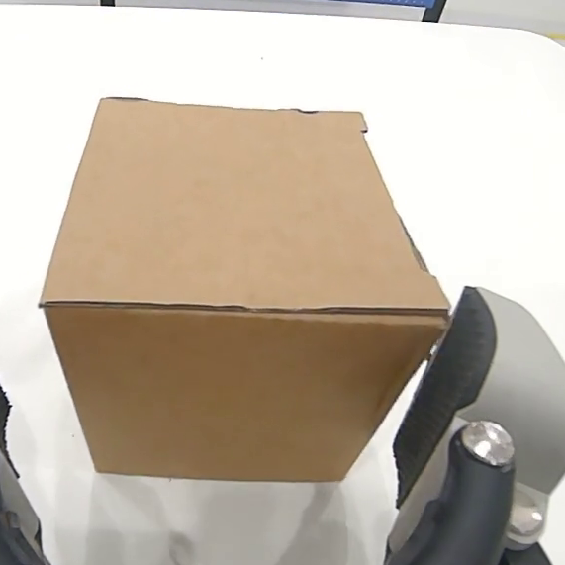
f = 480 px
- How wide does the hand have to open to take the cardboard box (centimeters)? Roughly is fine.
- 8 cm
- wondering how long the cardboard box is
I need it in centimeters. Roughly is fine.
- 11 cm
